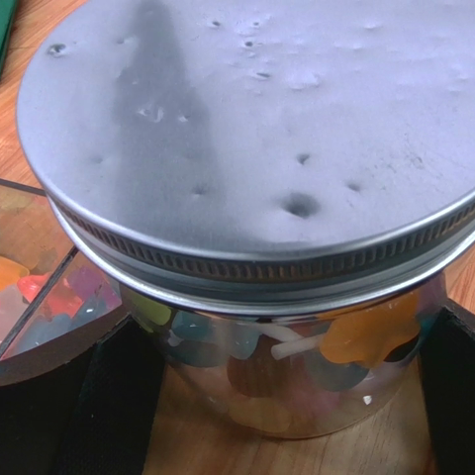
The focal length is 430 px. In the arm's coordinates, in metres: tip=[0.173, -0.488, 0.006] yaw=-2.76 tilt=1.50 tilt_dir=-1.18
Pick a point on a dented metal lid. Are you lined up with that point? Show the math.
Dented metal lid: pixel (274, 130)
Where the gripper would land if it went straight down: (293, 294)
Offset right in the image ≈ 0.003 m
Offset up in the image ≈ -0.026 m (measured in the arm's xy plane; from this camera angle, the point appears above the landing spot)
Image right, in the arm's axes = (cos(yaw), sin(yaw)) = (cos(-2.76), sin(-2.76)) = (-0.928, -0.372)
Image up, in the arm's axes = (-sin(yaw), cos(yaw)) = (0.372, -0.928)
Move = offset right × image right + offset up × image up = 0.003 × (-0.928, -0.372) + (-0.026) × (0.372, -0.928) = (-0.012, 0.023) m
Target = tip + move = (0.173, -0.488) + (-0.012, 0.023) = (0.161, -0.465) m
Distance to move = √((-0.012)² + 0.023²) = 0.026 m
Lined up (within 0.02 m)? 0.026 ≥ 0.02, so no
